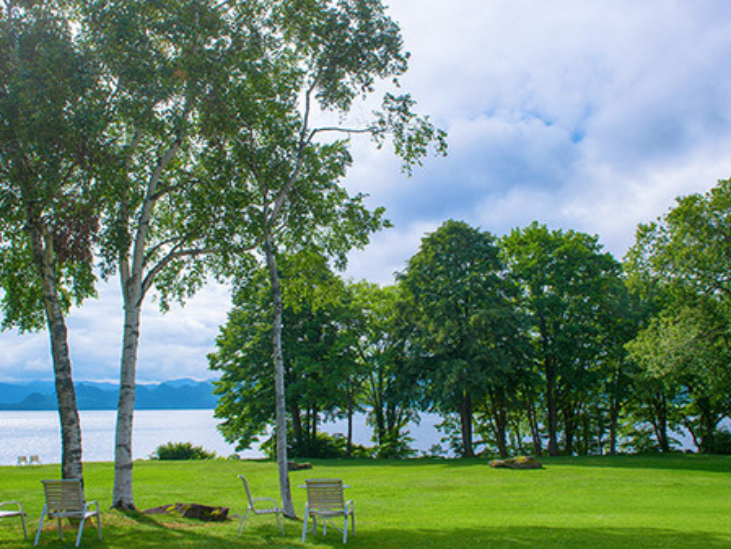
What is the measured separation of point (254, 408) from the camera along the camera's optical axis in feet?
146

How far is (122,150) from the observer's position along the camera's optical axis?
14.3 m

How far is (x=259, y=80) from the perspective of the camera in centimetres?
1543

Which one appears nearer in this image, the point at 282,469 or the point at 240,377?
the point at 282,469

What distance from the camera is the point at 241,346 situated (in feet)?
148

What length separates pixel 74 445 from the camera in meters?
13.3

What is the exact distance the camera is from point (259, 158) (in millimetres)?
15752

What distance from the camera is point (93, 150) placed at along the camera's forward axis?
13.7 metres

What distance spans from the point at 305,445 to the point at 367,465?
11.0m

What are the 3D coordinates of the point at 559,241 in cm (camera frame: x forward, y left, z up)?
(4415, -1393, 233)

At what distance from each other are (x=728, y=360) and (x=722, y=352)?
1.23 metres

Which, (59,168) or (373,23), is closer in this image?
(59,168)

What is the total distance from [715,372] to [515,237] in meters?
17.7

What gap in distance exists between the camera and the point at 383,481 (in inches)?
978

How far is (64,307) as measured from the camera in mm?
17906

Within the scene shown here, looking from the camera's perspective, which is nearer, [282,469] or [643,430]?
[282,469]

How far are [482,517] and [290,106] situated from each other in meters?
11.7

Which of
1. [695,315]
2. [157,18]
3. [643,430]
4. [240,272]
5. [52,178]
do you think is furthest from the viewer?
[643,430]

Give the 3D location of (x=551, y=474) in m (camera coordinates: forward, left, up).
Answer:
(26.73, -8.12, -8.77)

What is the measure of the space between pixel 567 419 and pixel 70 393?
4119 cm

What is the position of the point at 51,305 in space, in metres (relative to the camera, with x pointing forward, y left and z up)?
(13.61, 7.07, -0.70)

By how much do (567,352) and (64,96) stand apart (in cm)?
3648

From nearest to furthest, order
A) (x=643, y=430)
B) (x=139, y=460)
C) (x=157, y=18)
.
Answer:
(x=157, y=18) → (x=139, y=460) → (x=643, y=430)
